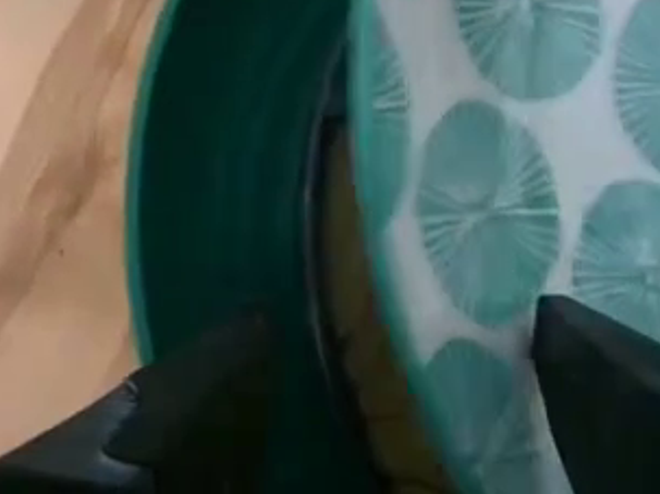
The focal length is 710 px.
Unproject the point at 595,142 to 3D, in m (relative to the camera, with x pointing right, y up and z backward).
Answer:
(0.044, 0.017, -0.116)

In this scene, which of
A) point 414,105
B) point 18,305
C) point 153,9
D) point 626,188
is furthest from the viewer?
point 153,9

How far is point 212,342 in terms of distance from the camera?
8.6cm

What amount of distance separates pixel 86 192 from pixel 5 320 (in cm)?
4.3

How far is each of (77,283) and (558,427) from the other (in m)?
0.151

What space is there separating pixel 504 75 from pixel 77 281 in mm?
145

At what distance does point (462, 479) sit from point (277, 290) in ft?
0.212

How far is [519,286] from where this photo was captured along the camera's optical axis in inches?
4.08

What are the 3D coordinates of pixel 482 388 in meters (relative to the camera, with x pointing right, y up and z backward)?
(0.021, -0.019, -0.098)

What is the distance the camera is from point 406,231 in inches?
3.64

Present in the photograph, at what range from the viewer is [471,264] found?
3.90 inches

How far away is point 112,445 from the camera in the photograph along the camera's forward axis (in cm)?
6.2

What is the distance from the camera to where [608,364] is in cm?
8.3

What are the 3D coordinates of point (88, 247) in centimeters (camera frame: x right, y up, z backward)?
(-7.1, 0.0, -20.9)

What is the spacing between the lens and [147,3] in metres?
0.233

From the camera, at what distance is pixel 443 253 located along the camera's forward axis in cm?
9.6

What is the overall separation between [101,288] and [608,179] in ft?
0.475

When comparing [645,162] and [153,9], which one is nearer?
[645,162]

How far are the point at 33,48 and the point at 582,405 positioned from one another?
0.208 metres

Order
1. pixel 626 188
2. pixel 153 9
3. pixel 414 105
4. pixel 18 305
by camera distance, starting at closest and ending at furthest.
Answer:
pixel 414 105, pixel 626 188, pixel 18 305, pixel 153 9

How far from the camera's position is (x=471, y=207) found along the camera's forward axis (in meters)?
0.100

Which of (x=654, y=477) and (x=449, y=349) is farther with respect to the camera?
(x=449, y=349)

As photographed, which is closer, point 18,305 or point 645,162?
point 645,162
